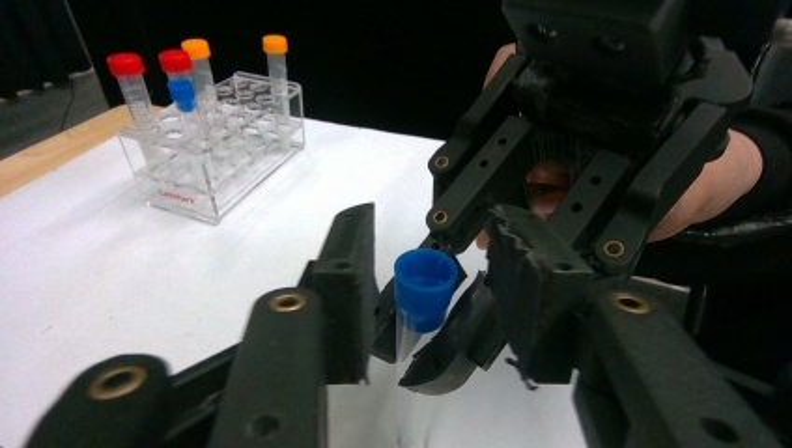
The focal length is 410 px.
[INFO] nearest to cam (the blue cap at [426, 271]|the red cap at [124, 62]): the blue cap
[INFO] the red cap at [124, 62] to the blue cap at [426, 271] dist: 0.298 metres
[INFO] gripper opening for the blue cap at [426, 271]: 0.015 metres
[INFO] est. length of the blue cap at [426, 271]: 0.023 metres
